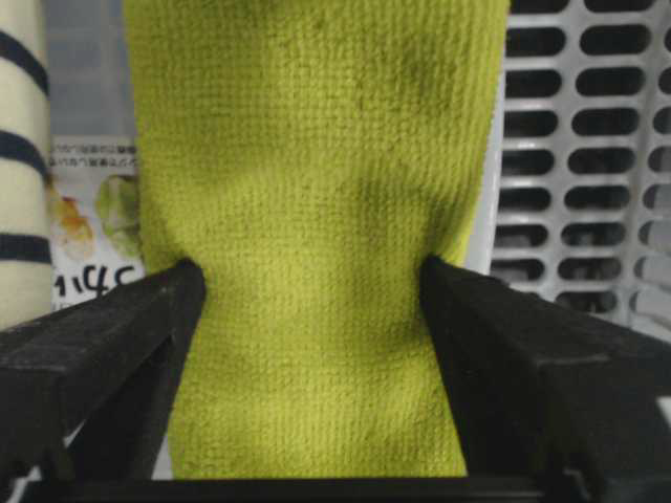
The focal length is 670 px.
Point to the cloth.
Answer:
(315, 210)

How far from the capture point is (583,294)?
267mm

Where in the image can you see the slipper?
(17, 157)

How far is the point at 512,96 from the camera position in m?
0.25

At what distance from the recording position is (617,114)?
9.73 inches

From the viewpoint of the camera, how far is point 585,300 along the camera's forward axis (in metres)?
0.27

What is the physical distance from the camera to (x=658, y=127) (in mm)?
242

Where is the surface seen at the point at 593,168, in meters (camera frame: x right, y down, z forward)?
(0.103, -0.030, 0.252)

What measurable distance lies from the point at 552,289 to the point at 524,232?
25mm

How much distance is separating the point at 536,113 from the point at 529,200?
3.3 cm

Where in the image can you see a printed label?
(100, 226)

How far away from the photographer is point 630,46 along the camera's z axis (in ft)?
0.79

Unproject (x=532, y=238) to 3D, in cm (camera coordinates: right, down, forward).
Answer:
(8.3, -0.4, 26.5)

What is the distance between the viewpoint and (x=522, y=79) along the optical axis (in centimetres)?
24.6

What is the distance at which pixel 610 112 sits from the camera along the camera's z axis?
24.7 cm
